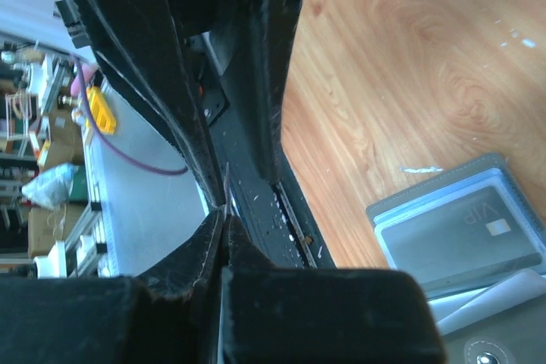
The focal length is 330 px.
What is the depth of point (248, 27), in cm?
11.2
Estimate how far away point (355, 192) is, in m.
0.30
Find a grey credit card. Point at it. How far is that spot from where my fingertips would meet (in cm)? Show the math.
Where the fingertips would meet: pixel (224, 219), depth: about 14.9 cm
Grey credit card: pixel (461, 243), depth: about 22.5 cm
Forward = object depth - fingertip depth = 22.5 - 14.9 = 7.6 cm
Right of the fingertips: about 16.2 cm
Down from the fingertips: about 2.6 cm
Straight-line distance = sqrt(forward^2 + right^2 + down^2) = sqrt(7.6^2 + 16.2^2 + 2.6^2) = 18.1 cm
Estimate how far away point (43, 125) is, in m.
3.08
